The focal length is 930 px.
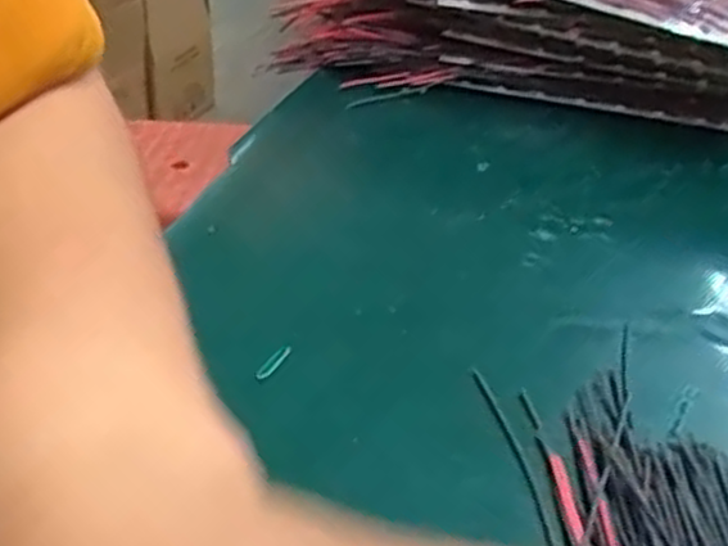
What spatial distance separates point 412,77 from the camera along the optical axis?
1.988 ft

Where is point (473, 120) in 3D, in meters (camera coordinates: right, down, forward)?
(0.066, -0.093, 0.564)

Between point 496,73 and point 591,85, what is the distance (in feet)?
0.195

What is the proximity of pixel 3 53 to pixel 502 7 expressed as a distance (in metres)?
0.382

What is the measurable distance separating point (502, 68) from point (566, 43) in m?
0.044

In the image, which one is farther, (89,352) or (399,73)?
(399,73)

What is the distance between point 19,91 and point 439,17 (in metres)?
0.388

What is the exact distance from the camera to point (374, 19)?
619 mm

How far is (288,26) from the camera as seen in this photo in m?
0.637

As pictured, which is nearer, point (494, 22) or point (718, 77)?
point (718, 77)

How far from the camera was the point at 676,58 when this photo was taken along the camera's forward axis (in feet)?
1.724

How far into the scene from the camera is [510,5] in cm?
55.8

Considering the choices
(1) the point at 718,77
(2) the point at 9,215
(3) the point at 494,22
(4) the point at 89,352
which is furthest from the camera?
(3) the point at 494,22

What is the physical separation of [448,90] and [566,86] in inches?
2.96

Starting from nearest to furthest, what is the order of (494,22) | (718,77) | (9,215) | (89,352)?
(89,352) → (9,215) → (718,77) → (494,22)

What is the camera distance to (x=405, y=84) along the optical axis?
0.596 metres

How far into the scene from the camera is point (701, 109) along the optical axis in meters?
0.562

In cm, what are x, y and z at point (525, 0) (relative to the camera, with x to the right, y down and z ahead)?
(9.6, -16.2, 54.8)

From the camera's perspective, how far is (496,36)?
1.899 feet

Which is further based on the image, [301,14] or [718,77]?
[301,14]

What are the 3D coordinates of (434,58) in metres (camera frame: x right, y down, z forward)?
(0.046, -0.140, 0.602)

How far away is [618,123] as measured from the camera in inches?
22.55

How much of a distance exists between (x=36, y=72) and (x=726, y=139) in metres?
0.419
